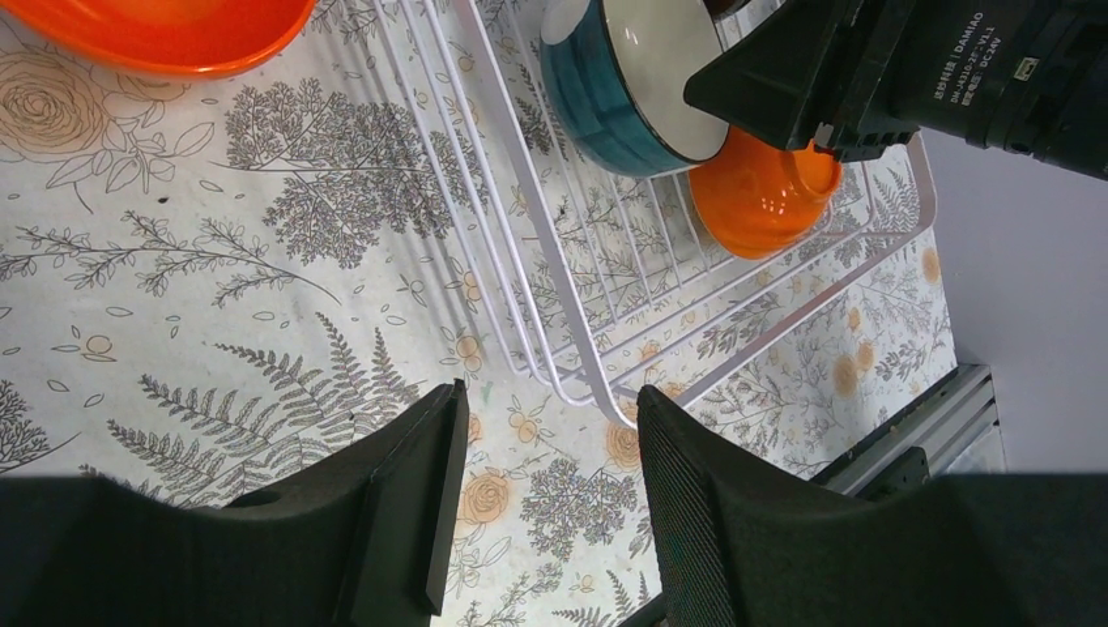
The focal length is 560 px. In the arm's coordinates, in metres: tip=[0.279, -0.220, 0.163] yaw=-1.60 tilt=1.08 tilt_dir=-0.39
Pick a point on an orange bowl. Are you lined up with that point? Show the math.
Orange bowl: at (160, 38)
Spot straight below the gripper: (376, 382)
Gap right in the image ≈ -0.095 m
Gap up in the image ≈ 0.126 m
Image right, in the arm's axes = (cos(yaw), sin(yaw)) = (cos(-1.60), sin(-1.60)) = (-0.029, -1.000)
Image up, in the arm's axes = (-sin(yaw), cos(yaw)) = (1.000, -0.029)
Move = gap right * image right + gap up * image up = -0.095 * (-0.029, -1.000) + 0.126 * (1.000, -0.029) = (0.129, 0.091) m
Goal = tip + move = (0.279, -0.220) + (0.129, 0.091) = (0.408, -0.129) m
Distance to move = sqrt(0.129^2 + 0.091^2) = 0.158 m
Lined up (within 0.02 m)? 0.158 >= 0.02, so no
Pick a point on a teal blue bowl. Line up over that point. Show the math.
Teal blue bowl: at (629, 105)
Spot straight below the gripper: (376, 382)
Gap right in the image ≈ 0.074 m
Gap up in the image ≈ 0.121 m
Image right, in the arm's axes = (cos(yaw), sin(yaw)) = (cos(-1.60), sin(-1.60)) = (-0.029, -1.000)
Image up, in the arm's axes = (-sin(yaw), cos(yaw)) = (1.000, -0.029)
Move = gap right * image right + gap up * image up = 0.074 * (-0.029, -1.000) + 0.121 * (1.000, -0.029) = (0.119, -0.078) m
Goal = tip + move = (0.279, -0.220) + (0.119, -0.078) = (0.398, -0.298) m
Distance to move = sqrt(0.119^2 + (-0.078)^2) = 0.142 m
Already lined up (within 0.02 m)? 0.142 >= 0.02, so no
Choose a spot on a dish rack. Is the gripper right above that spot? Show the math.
Dish rack: at (613, 288)
Spot straight below the gripper: (376, 382)
Gap right in the image ≈ 0.149 m
Gap up in the image ≈ 0.059 m
Image right, in the arm's axes = (cos(yaw), sin(yaw)) = (cos(-1.60), sin(-1.60)) = (-0.029, -1.000)
Image up, in the arm's axes = (-sin(yaw), cos(yaw)) = (1.000, -0.029)
Move = gap right * image right + gap up * image up = 0.149 * (-0.029, -1.000) + 0.059 * (1.000, -0.029) = (0.055, -0.151) m
Goal = tip + move = (0.279, -0.220) + (0.055, -0.151) = (0.334, -0.371) m
Distance to move = sqrt(0.055^2 + (-0.151)^2) = 0.161 m
Lined up (within 0.02 m)? 0.161 >= 0.02, so no
